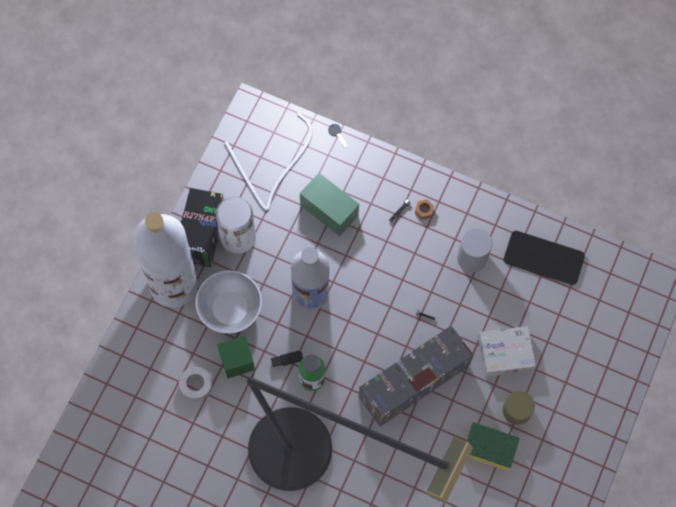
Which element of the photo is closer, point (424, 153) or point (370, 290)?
point (370, 290)

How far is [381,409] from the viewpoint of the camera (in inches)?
91.20

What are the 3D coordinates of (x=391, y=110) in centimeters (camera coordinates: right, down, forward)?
(14.1, -38.0, 356.1)

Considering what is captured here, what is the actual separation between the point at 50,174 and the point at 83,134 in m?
0.139

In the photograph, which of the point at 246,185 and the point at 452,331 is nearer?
the point at 452,331

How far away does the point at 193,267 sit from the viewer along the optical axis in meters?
2.380

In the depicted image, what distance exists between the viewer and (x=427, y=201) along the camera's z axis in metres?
2.512

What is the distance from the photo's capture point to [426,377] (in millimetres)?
2338

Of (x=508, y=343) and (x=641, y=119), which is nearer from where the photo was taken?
(x=508, y=343)

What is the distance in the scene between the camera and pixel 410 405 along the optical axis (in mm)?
2382

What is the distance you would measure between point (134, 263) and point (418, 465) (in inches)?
50.49

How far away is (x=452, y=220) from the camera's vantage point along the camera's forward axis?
2.518m

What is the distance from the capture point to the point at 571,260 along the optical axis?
2483mm

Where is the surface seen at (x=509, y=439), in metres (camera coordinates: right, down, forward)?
(0.298, 0.323, 2.338)

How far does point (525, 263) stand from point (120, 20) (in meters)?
1.631

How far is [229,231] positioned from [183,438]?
37.3 centimetres

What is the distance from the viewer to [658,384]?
130.03 inches
